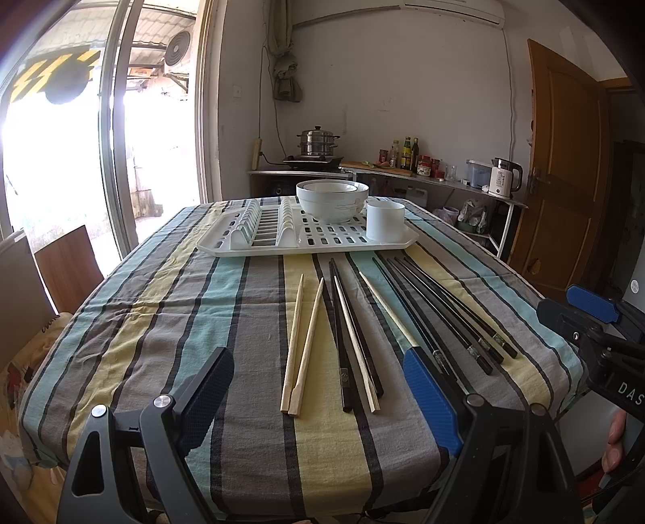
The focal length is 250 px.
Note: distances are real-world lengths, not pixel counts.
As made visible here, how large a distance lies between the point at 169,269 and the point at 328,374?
303 millimetres

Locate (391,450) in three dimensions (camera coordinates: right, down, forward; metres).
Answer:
(0.049, 0.114, 0.135)

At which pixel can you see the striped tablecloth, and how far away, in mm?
(170, 330), 229 mm

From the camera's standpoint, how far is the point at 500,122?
115.2cm

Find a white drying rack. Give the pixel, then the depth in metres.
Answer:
[305,237], 0.432 metres

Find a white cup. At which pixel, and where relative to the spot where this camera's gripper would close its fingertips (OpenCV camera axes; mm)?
[385, 221], offset (111, -137, 263)

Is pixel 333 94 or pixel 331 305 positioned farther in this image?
pixel 333 94

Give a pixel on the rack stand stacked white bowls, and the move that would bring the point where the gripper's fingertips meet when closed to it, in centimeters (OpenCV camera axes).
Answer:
(333, 199), offset (2.6, -19.1, 32.0)

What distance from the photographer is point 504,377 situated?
0.178 m

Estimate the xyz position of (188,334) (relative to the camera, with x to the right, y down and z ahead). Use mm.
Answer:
(-135, 53, 226)

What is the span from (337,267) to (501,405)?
0.274 meters

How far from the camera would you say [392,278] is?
33.3 centimetres

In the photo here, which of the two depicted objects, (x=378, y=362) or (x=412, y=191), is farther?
(x=412, y=191)

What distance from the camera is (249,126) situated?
1407 millimetres

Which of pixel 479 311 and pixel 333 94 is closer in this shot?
pixel 479 311

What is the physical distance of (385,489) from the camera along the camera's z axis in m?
0.114

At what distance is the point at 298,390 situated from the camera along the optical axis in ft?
0.579

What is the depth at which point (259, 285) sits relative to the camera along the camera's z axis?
0.308 m

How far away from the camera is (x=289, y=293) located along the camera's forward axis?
29.5cm

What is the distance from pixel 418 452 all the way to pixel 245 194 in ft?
5.785

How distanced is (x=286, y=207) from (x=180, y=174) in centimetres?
136.4
